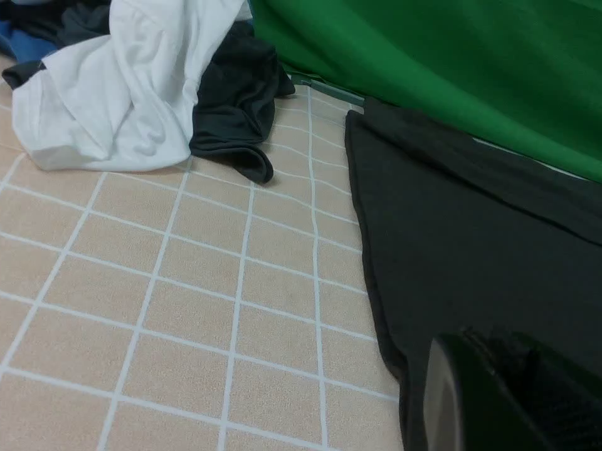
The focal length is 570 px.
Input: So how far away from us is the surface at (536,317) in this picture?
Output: 0.412 m
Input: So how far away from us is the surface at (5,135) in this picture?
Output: 0.361 m
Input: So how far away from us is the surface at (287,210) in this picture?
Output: 0.412 m
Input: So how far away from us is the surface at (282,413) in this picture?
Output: 0.268 m
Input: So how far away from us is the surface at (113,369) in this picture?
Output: 0.253 m
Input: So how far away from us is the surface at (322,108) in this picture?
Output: 0.590 m
